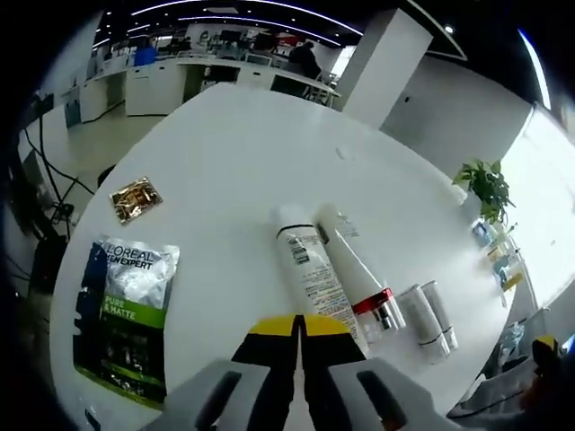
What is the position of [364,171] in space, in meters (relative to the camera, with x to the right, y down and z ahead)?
(0.163, -0.135, 0.422)

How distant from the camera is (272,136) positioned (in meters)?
0.375

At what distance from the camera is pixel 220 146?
29.3cm

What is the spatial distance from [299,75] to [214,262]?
3.012m

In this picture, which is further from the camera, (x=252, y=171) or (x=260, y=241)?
(x=252, y=171)

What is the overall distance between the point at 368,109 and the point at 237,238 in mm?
2794

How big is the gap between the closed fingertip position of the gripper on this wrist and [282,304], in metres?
0.049

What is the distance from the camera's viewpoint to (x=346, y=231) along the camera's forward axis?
0.205 metres

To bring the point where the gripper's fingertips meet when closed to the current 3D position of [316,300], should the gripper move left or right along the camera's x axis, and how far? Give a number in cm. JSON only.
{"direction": "right", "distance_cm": 2.0}

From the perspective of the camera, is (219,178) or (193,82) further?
(193,82)

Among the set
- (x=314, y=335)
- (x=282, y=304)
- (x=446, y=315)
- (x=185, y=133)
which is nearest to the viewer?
(x=314, y=335)

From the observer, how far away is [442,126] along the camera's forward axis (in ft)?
6.104

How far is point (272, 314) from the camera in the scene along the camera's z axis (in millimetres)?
158

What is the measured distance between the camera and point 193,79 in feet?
5.670

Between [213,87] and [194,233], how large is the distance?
0.716 m

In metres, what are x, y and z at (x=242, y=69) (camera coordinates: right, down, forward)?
(-0.569, -1.655, 1.413)

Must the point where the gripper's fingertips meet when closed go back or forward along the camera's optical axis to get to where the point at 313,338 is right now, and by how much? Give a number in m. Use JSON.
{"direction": "back", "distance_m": 0.043}

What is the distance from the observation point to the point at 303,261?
0.174 metres

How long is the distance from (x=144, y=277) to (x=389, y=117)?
12.784 feet

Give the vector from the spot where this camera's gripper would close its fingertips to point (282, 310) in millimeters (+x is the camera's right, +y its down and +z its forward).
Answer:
(-10, 26, 39)

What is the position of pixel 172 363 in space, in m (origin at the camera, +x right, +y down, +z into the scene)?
(-0.099, 0.108, 0.097)

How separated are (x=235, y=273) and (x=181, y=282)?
0.053 m

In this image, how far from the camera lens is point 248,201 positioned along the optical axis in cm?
23.4

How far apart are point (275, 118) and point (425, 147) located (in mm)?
2824

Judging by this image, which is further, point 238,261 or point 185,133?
point 185,133

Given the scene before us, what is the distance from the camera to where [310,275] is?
0.169 m

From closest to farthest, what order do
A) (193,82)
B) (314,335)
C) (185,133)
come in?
(314,335) → (185,133) → (193,82)
